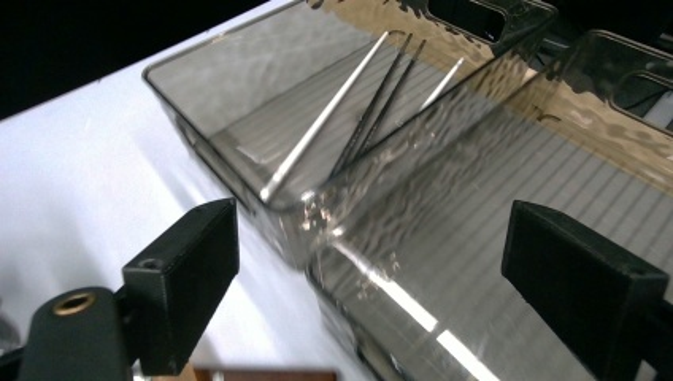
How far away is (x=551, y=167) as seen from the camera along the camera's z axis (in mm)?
259

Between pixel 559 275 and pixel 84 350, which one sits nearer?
pixel 84 350

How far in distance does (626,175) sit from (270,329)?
27.3cm

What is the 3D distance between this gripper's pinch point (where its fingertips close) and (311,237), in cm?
8.1

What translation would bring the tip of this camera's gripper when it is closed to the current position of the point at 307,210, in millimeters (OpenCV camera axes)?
(-23, 3, 54)

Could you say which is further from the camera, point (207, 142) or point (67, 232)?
point (67, 232)

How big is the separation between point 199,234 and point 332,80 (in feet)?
0.912

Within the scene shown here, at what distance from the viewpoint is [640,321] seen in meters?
0.062

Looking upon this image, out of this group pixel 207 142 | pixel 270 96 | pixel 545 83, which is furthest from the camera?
pixel 270 96

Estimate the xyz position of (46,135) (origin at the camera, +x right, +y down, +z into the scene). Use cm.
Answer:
(-25.4, -4.8, 30.1)

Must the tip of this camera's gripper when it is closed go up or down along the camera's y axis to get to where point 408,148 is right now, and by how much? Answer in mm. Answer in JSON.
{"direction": "up", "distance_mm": 31}

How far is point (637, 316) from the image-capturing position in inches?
2.44

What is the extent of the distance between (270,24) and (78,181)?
0.196 m

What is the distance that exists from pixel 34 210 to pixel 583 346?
334mm

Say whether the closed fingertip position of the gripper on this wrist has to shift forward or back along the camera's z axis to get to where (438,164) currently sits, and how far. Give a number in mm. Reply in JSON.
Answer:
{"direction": "forward", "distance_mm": 78}

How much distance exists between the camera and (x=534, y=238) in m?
0.084

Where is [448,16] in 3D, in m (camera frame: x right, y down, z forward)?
(0.106, -0.164, 0.323)

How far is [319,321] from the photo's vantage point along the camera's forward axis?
0.202m

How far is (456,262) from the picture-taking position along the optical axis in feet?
0.718

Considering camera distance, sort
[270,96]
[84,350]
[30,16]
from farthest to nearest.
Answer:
[30,16]
[270,96]
[84,350]

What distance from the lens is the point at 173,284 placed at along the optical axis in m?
0.063

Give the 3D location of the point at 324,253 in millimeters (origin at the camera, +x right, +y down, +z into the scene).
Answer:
(-5, 27, 150)

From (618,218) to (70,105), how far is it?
1.512ft

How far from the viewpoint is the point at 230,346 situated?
19.6cm

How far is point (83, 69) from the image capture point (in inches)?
15.42

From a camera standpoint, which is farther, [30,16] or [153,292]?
[30,16]

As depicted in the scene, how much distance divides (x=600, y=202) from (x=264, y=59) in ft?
0.898
